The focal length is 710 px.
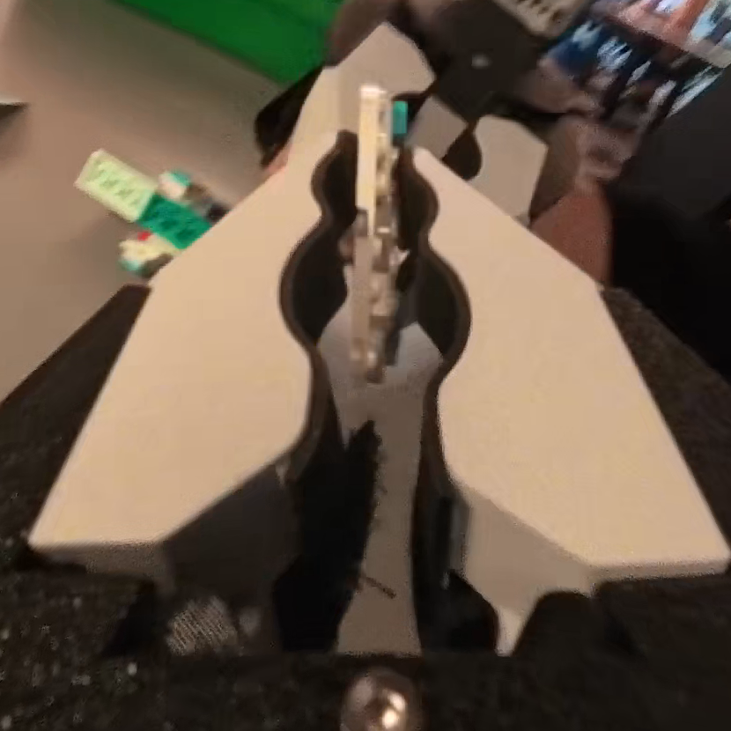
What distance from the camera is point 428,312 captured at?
0.106 meters

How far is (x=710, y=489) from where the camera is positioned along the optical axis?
0.073 metres

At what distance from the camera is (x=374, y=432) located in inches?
10.26

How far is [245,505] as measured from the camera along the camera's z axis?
73mm

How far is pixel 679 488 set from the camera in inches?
2.89

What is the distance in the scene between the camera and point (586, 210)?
0.352 metres

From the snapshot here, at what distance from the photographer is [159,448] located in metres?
0.077

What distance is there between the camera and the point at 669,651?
2.46 inches

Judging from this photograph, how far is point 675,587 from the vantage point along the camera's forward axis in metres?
0.067
